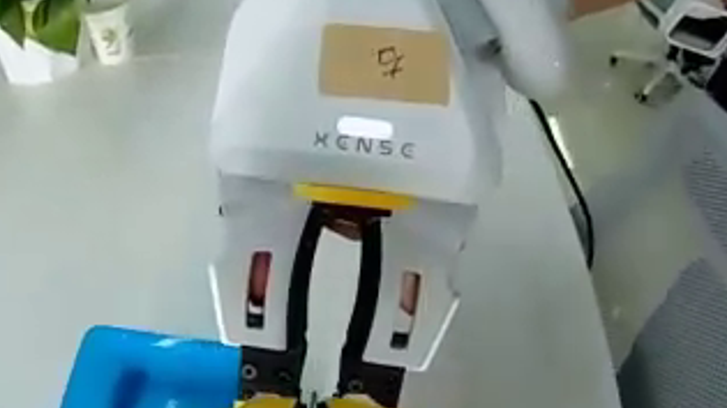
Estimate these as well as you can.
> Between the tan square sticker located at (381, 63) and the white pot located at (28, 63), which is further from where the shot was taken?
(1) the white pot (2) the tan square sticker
(1)
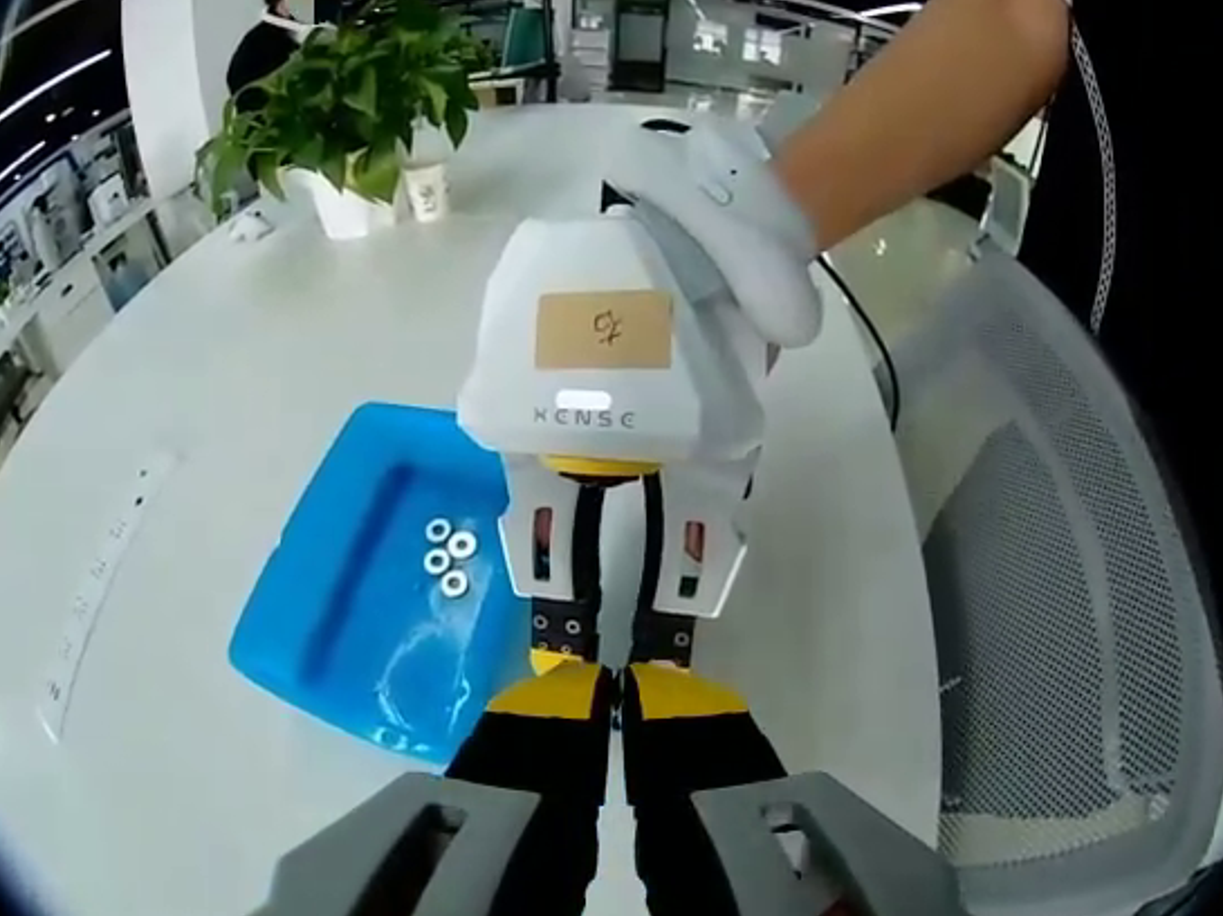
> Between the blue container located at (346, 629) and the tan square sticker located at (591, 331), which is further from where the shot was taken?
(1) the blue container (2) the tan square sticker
(1)
